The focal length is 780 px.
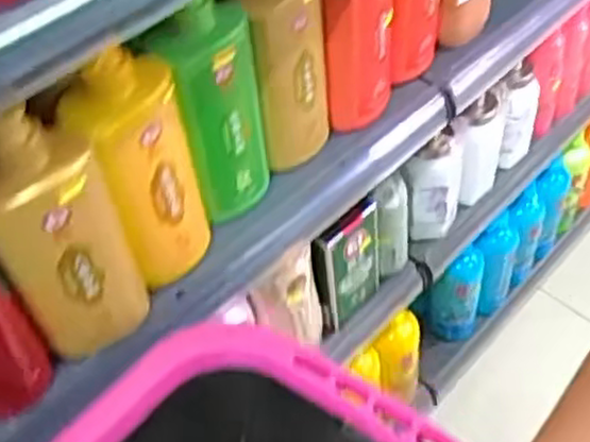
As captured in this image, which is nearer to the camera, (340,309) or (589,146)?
(340,309)

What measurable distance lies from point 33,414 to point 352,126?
401 millimetres

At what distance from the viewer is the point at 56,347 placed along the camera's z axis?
0.64 meters

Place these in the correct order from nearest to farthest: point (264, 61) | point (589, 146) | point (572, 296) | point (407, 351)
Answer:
point (264, 61)
point (407, 351)
point (589, 146)
point (572, 296)

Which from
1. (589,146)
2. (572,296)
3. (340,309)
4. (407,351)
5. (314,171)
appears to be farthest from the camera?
(572,296)

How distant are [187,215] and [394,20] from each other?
29.2cm

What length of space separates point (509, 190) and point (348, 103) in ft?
1.73

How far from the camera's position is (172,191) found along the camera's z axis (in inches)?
25.06

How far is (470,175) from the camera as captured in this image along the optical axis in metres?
1.12

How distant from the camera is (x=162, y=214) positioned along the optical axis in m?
0.65

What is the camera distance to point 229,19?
0.61 meters

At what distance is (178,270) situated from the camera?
27.39 inches

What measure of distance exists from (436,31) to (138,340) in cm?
44.1

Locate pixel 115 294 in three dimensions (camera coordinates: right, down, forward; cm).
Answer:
(-14.3, 5.8, 64.2)

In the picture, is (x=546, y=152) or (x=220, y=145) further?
(x=546, y=152)

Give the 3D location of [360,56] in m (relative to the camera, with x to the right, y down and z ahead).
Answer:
(0.065, -0.163, 0.762)

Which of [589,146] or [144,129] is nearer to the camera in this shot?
[144,129]

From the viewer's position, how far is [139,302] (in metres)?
0.67

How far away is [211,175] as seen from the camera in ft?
2.26

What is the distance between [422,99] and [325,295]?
0.29 m

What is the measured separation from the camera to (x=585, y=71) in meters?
1.24

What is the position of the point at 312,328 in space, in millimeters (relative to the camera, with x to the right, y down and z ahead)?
(23, 138, 1014)

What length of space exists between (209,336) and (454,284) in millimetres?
784
